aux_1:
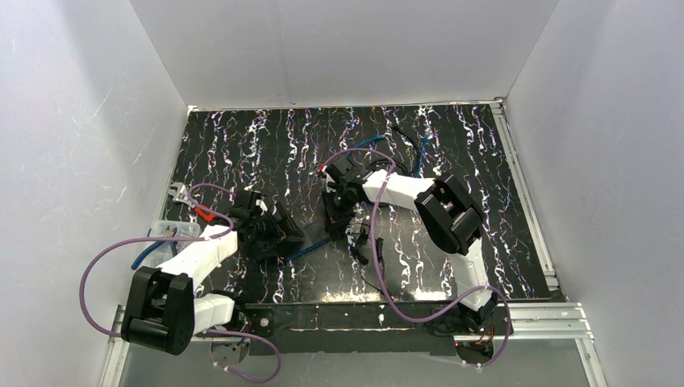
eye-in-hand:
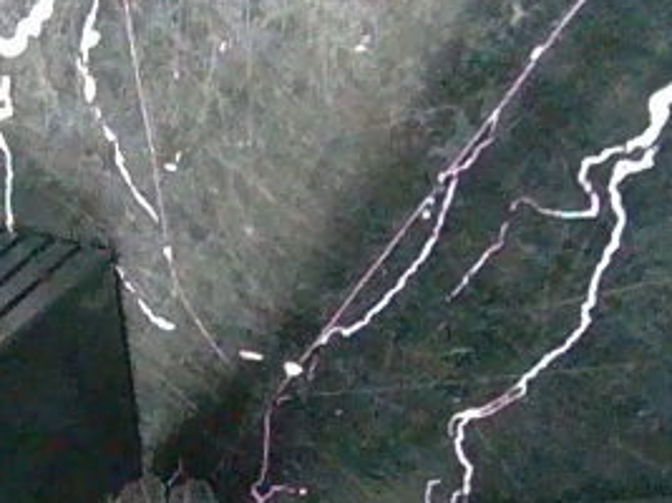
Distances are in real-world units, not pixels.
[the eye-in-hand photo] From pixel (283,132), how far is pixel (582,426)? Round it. 4 cm
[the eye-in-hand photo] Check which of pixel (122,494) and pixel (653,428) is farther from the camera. Pixel (122,494)
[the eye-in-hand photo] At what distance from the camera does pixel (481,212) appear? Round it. 11 cm
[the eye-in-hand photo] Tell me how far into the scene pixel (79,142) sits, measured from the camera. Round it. 13 cm
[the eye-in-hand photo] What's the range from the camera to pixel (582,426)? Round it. 12 cm
